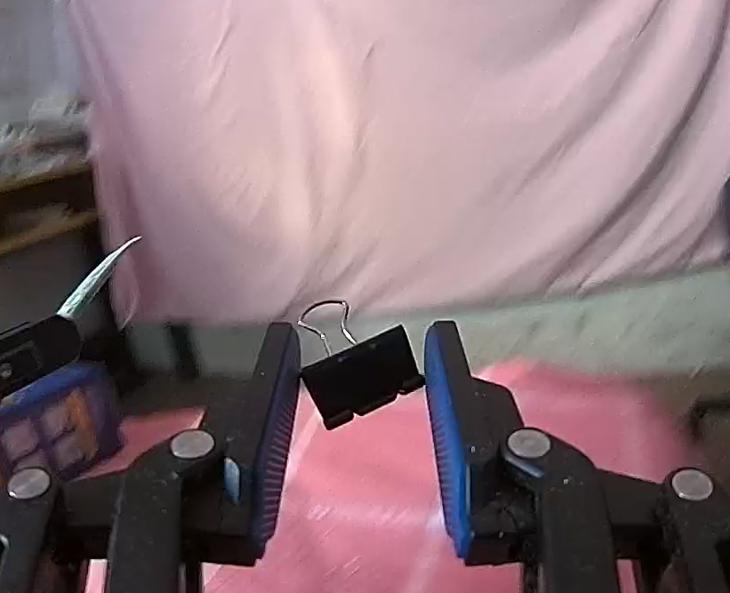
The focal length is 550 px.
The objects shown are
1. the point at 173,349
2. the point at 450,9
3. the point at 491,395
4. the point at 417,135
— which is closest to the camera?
the point at 491,395

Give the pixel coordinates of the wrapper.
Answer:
[100,279]

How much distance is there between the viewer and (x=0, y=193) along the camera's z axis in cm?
105.5

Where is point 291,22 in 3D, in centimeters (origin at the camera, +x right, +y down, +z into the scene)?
(-17.0, -62.1, 112.8)

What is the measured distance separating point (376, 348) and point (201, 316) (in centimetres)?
141.9

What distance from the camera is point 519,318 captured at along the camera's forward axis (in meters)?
1.247

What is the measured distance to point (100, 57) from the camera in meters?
1.275

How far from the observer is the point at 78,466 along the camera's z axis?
37.3cm

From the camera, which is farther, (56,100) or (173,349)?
(173,349)

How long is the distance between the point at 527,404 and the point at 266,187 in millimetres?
1055

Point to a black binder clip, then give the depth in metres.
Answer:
(365,383), 0.127 metres

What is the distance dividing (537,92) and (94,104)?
1131 mm

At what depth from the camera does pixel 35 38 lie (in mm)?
1353

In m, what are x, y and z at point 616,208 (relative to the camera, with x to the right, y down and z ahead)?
(0.516, -0.165, 1.025)

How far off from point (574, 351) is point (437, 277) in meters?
0.380

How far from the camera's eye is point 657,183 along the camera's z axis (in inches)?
38.66

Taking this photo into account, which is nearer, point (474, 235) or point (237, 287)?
point (474, 235)

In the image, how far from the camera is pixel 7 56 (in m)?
1.275

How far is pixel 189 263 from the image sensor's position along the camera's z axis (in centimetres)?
141.6
